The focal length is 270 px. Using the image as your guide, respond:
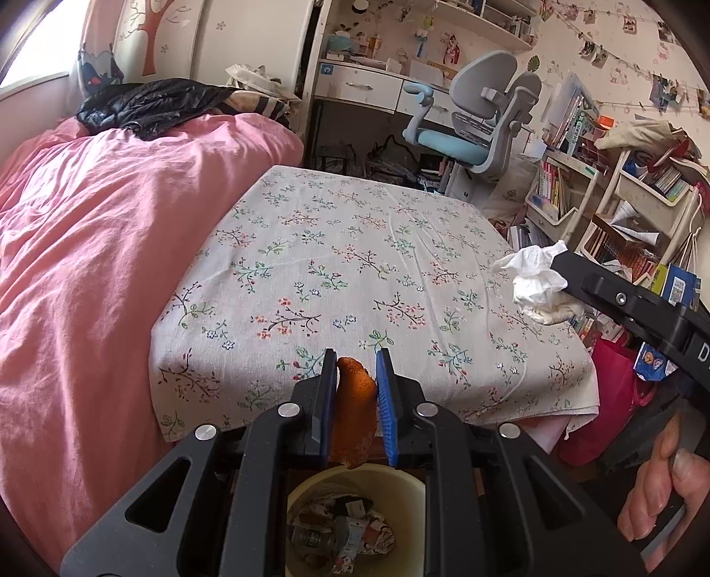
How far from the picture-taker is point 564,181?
0.821 m

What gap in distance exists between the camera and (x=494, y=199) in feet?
3.464

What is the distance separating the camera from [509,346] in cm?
25.6

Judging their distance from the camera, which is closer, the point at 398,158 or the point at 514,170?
the point at 514,170

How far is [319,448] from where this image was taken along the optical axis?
0.067 metres

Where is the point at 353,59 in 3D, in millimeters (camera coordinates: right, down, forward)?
(4, -1148, 1011)

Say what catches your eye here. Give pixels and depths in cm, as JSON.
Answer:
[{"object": "yellow waste bin", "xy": [355, 484], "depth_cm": 33.4}, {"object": "orange peel", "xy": [352, 412], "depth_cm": 10.3}, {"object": "floral-clothed table", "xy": [355, 248], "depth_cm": 34.7}]

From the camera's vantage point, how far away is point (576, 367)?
0.245 meters

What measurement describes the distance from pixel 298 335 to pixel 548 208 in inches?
41.84

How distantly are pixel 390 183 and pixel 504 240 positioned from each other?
1238mm

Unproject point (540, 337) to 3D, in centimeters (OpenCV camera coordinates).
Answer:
(23.2, 6.0, 27.7)

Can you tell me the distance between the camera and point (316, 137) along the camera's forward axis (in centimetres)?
153.8

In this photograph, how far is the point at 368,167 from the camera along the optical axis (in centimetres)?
157.0

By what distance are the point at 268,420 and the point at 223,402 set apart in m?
0.159

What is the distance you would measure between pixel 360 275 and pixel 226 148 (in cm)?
40.6

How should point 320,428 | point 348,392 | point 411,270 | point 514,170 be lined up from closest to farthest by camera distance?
point 320,428
point 348,392
point 411,270
point 514,170

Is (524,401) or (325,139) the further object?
(325,139)

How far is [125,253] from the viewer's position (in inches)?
7.51
